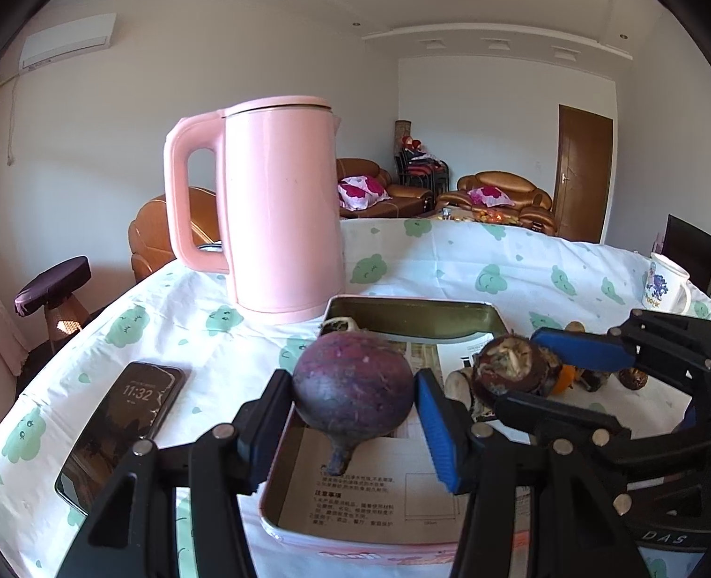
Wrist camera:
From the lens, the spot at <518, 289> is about 36cm away.
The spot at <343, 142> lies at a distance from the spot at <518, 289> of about 351cm.
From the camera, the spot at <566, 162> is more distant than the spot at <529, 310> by 266cm.
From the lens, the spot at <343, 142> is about 330cm away.
